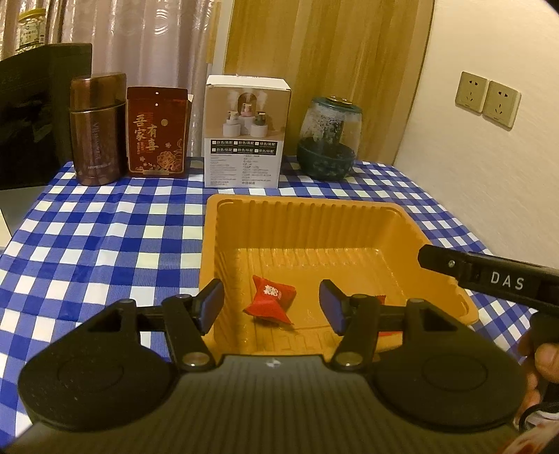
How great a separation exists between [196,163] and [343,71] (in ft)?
1.265

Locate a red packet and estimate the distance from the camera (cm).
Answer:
(157, 132), 39.3 cm

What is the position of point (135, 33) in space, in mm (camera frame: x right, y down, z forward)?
(-678, -925, 905)

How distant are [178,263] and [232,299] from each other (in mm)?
84

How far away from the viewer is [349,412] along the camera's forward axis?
42 millimetres

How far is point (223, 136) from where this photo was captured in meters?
0.397

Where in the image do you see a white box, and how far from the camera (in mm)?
(244,132), 399 mm

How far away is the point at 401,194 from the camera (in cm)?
54.8

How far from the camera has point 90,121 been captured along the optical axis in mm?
326

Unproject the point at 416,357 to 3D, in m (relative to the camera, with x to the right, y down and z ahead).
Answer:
(0.038, 0.036, 0.054)

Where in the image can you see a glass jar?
(328, 136)

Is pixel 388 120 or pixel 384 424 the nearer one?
pixel 384 424

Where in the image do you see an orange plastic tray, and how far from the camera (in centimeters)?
[314, 223], 33.4 centimeters

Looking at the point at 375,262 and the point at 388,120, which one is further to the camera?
the point at 388,120

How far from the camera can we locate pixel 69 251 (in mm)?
260

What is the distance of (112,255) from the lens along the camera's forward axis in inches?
10.84

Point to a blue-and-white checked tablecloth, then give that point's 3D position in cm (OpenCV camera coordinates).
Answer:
(105,226), at (-23.4, 0.8, 31.1)

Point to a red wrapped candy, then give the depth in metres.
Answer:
[271, 300], 0.233 metres

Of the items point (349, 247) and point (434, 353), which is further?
point (349, 247)

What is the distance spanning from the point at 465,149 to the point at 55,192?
84.6cm

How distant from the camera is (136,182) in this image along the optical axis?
0.418 m

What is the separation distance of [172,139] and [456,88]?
2.091ft

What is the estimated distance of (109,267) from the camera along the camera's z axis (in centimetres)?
25.9
